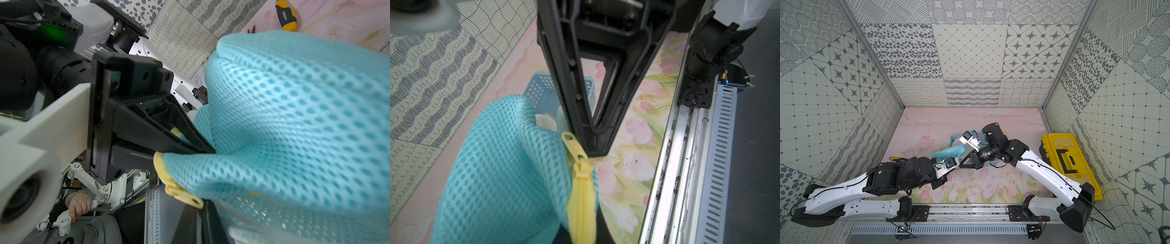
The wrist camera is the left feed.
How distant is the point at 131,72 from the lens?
12.2 centimetres

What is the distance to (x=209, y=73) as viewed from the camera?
0.100m

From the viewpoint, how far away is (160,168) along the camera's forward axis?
0.345 ft

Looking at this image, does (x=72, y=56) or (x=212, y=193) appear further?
(x=72, y=56)

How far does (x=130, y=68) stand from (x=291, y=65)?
109 mm

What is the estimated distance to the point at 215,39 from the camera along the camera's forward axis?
0.632 meters

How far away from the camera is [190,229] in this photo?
6.8cm

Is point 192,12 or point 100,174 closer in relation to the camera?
point 100,174

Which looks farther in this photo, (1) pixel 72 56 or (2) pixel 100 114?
(1) pixel 72 56

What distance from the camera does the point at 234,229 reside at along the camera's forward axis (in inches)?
3.60

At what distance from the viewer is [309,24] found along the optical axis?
0.373 metres

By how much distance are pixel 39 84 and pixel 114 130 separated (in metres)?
0.092

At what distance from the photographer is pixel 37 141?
0.256 ft

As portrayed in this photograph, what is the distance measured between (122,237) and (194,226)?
0.981m

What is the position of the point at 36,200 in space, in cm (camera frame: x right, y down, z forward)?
(-7.1, 3.2, 7.2)

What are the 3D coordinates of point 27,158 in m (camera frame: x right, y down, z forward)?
(-0.066, 0.013, 0.063)

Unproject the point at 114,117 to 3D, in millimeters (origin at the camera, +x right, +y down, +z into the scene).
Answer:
(-58, -3, 113)

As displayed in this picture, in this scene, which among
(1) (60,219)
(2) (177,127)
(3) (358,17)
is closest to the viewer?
(2) (177,127)

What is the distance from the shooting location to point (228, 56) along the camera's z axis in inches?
3.03

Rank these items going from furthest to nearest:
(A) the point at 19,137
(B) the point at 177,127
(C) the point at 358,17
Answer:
(C) the point at 358,17 > (B) the point at 177,127 > (A) the point at 19,137

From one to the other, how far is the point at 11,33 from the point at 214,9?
556 mm

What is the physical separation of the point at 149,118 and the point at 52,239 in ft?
2.856

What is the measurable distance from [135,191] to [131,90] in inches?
32.37
